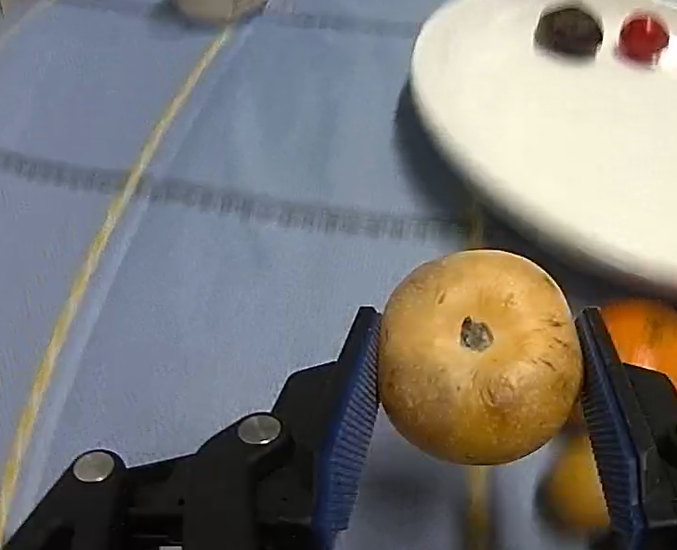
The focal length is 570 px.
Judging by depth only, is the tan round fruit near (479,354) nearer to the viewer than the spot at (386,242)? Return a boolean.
True
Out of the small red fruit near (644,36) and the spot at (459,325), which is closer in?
spot at (459,325)
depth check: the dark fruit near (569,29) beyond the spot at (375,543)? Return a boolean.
True
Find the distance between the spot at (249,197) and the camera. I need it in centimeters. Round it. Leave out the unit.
25
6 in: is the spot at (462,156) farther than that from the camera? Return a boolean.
True
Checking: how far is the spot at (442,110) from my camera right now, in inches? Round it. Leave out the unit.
9
